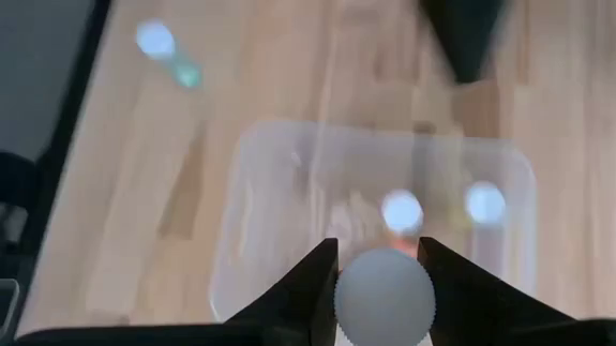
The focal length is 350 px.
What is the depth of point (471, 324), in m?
0.067
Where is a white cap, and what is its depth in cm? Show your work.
Pixel: (403, 214)
Endpoints: (395, 191), (409, 234)
Size in pixels = √((409 − 395)² + (234 − 191)²) = 45 px
True size ≈ 3.0 cm
Depth = focal length × true size ÷ size in pixels = 350 × 3.0 ÷ 45 = 23.3 cm
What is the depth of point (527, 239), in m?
0.286
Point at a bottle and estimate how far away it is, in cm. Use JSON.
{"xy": [155, 41], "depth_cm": 26.7}
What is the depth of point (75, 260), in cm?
29.6
